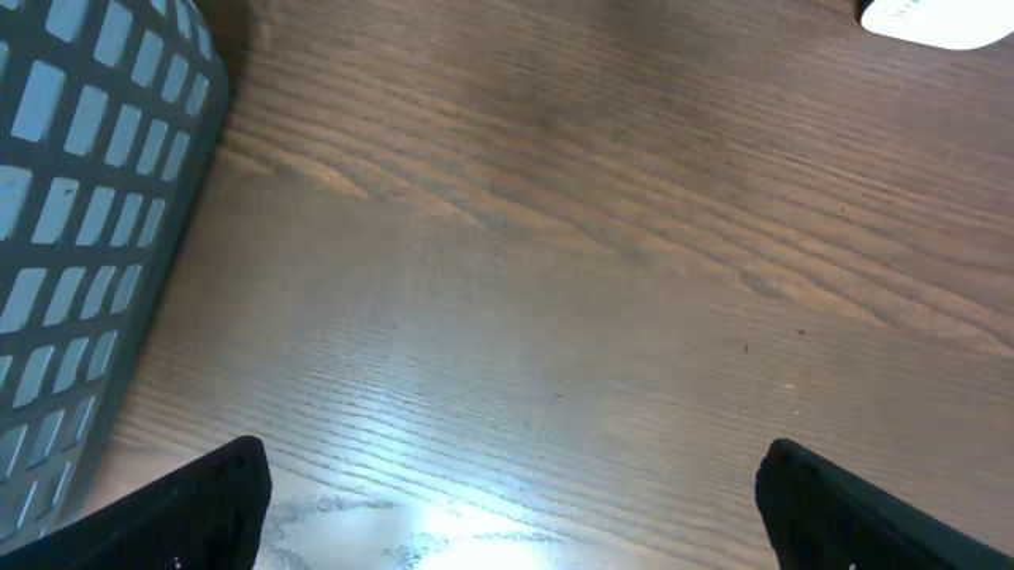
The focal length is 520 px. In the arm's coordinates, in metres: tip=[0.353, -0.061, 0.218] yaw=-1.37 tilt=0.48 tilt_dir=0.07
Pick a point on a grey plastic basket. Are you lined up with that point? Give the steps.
Grey plastic basket: pixel (114, 86)
Spot straight below the gripper: (483, 345)
Error right in the image ≈ -0.149 m
Error up in the image ≈ 0.113 m
Image right, in the arm's axes = (cos(yaw), sin(yaw)) = (cos(-1.37), sin(-1.37)) = (0.199, -0.980)
Image up, in the arm's axes = (-sin(yaw), cos(yaw)) = (0.980, 0.199)
Move = error right × image right + error up × image up = -0.149 × (0.199, -0.980) + 0.113 × (0.980, 0.199) = (0.081, 0.169) m
Target = tip + move = (0.353, -0.061) + (0.081, 0.169) = (0.434, 0.108) m
Distance to move = √(0.081² + 0.169²) = 0.187 m
Lined up (within 0.02 m)? 0.187 ≥ 0.02, so no
